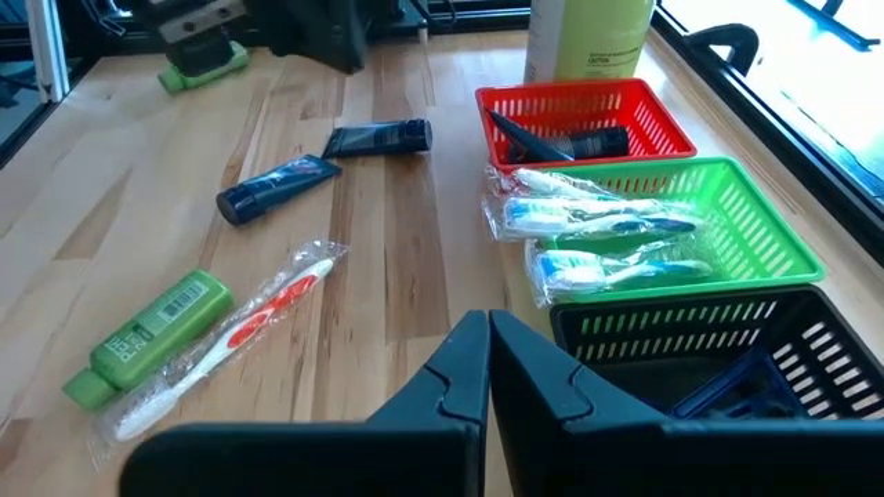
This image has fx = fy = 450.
Turning the picture 90 degrees anticlockwise into portrait, which half would hold the green bottle at (180, 316), the top or bottom?
Options: bottom | top
bottom
Relative to the green bottle at (180, 316), is steering to the right a move away from or toward it?
Options: toward | away from
away from
